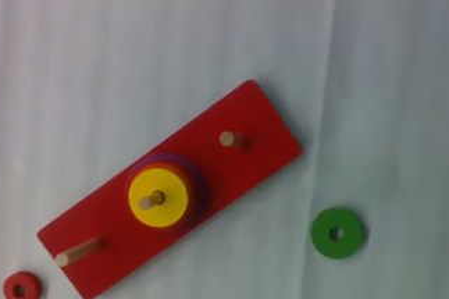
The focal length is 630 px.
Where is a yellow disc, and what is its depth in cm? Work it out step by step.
Pixel: (157, 180)
Endpoints: (137, 175), (180, 218)
Size in the image = √((180 - 137)² + (218 - 175)²) = 61 px
Actual size ≈ 3.7 cm
Depth = focal length × actual size / size in the image = 630 × 3.7 / 61 = 38.2 cm
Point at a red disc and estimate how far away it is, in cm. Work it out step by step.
Pixel: (21, 289)
Endpoints: (5, 297), (39, 280)
Size in the image = √((39 - 5)² + (297 - 280)²) = 38 px
Actual size ≈ 2.6 cm
Depth = focal length × actual size / size in the image = 630 × 2.6 / 38 = 43.1 cm
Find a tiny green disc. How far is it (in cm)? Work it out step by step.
Pixel: (337, 228)
Endpoints: (312, 232), (363, 232)
Size in the image = 363 - 312 = 51 px
Actual size ≈ 3.4 cm
Depth = focal length × actual size / size in the image = 630 × 3.4 / 51 = 42.0 cm
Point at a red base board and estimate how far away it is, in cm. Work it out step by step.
Pixel: (232, 167)
Endpoints: (63, 269), (277, 115)
Size in the image = √((277 - 63)² + (269 - 115)²) = 264 px
Actual size ≈ 17.6 cm
Depth = focal length × actual size / size in the image = 630 × 17.6 / 264 = 42.0 cm
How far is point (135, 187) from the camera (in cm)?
38.1
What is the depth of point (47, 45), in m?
0.416
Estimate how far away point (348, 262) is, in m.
0.419
